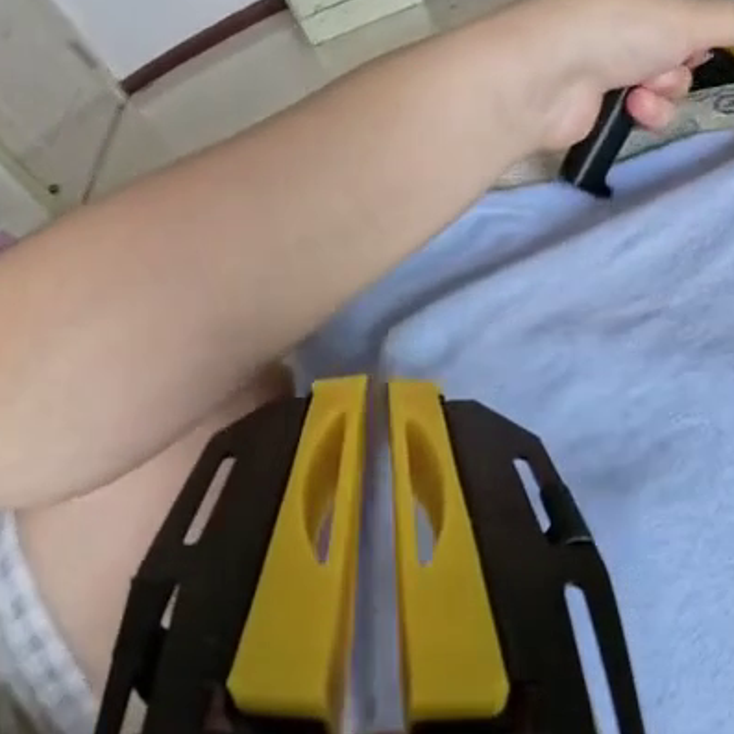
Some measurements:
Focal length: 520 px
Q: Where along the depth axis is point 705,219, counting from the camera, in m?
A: 0.215 m
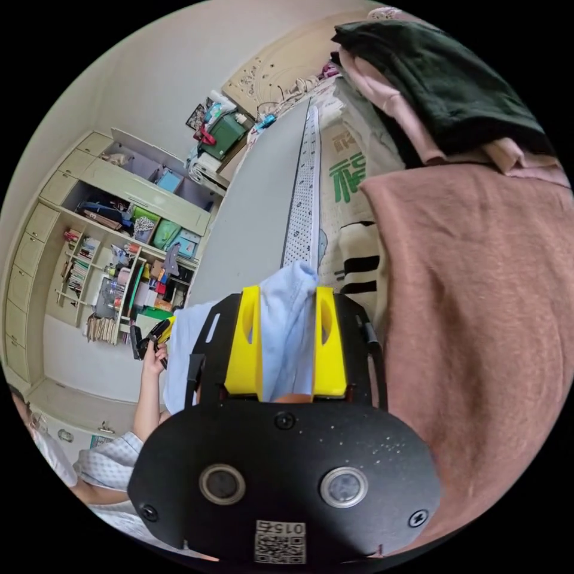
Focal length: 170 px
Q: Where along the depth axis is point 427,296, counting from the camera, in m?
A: 0.080 m
